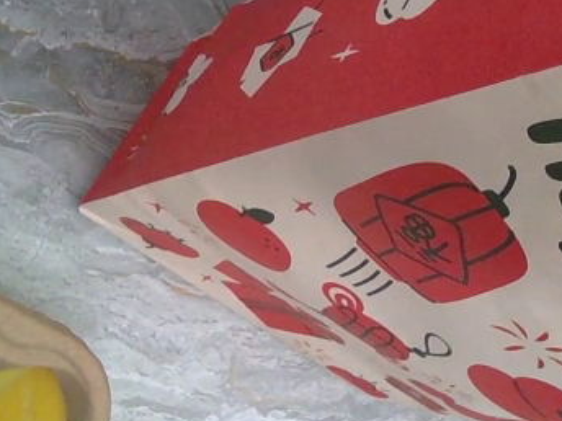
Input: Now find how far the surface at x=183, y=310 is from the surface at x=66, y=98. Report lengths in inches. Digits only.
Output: 4.7
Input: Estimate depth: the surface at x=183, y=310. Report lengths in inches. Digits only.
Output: 13.5
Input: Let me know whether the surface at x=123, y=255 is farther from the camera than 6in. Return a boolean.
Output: True
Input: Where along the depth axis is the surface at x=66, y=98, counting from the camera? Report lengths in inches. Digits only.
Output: 12.5
